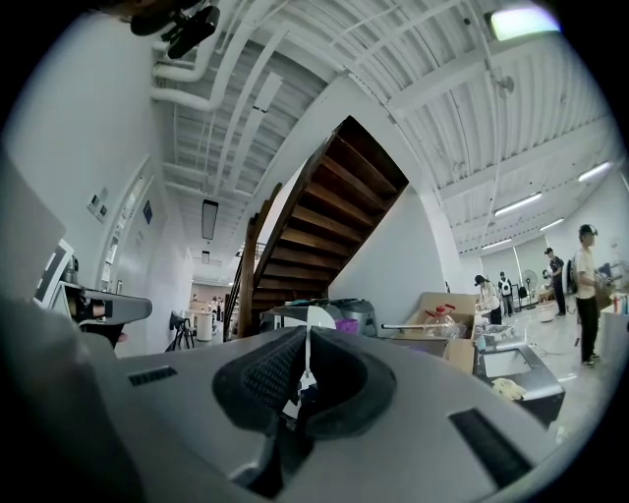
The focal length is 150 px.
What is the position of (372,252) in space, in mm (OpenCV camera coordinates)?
(856, -22, 1955)

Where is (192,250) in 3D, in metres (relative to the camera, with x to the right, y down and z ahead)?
(-3.482, -0.135, 3.671)

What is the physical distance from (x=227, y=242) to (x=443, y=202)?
14.335 feet

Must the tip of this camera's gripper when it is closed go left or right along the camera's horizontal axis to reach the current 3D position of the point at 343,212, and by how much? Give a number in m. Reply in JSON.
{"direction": "right", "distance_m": 0.377}

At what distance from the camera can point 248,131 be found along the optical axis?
2.972 ft

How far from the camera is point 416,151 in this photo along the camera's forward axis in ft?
3.526

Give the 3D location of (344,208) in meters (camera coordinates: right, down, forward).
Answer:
(0.372, -0.510, 1.585)

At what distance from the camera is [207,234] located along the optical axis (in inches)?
90.93

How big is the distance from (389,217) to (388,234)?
23.3cm

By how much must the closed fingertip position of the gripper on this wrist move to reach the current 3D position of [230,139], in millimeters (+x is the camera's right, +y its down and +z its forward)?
(-627, -965, 801)

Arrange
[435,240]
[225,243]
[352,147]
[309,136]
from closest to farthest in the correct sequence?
[309,136]
[352,147]
[435,240]
[225,243]

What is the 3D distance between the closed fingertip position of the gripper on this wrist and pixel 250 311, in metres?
1.954

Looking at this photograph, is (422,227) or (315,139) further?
(422,227)

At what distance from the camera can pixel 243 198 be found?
2.022m

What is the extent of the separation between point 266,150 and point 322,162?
26.17 inches

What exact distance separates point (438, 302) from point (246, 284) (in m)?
2.232

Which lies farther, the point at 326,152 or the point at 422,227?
the point at 422,227

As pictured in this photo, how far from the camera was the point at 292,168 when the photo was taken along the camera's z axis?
52.64 inches

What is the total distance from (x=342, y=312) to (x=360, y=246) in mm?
1008

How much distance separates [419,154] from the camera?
1.099m

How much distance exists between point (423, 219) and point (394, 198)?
44.9cm

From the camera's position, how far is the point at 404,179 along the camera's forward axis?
1622 mm

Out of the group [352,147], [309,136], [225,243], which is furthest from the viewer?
[225,243]

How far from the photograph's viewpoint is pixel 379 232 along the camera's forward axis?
1909 mm

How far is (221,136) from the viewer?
1046mm

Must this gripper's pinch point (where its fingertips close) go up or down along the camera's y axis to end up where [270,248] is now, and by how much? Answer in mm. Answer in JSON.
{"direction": "up", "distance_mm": 123}
